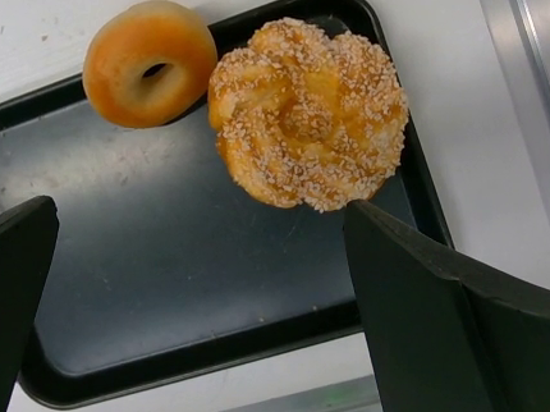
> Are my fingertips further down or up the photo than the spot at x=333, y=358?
In the photo, the fingertips appear further up.
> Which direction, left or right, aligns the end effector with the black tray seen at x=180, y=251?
The answer is left.
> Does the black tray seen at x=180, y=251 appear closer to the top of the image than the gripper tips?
No.
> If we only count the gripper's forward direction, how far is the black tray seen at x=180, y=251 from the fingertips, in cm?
10.5 cm forward.
